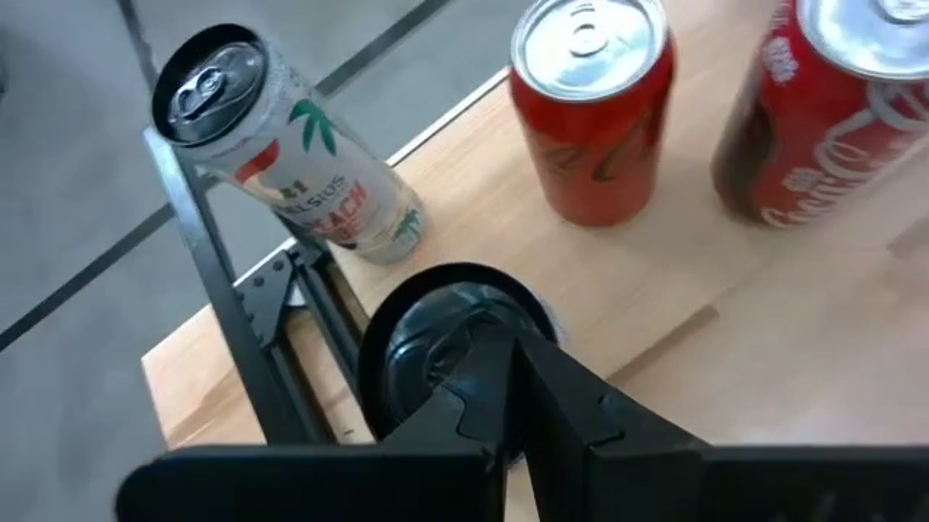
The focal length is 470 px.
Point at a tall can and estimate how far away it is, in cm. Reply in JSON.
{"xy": [240, 116], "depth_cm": 16.6}
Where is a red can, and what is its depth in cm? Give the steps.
Pixel: (591, 50)
Opposite edges: (518, 113), (664, 113)
Size in the image = 664 - 518 = 146 px
Physical size ≈ 5.5 cm
Distance = focal length × physical size / size in the image = 470 × 5.5 / 146 = 17.7 cm
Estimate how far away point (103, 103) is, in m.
1.95
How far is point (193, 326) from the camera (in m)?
0.40
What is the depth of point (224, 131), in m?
0.17
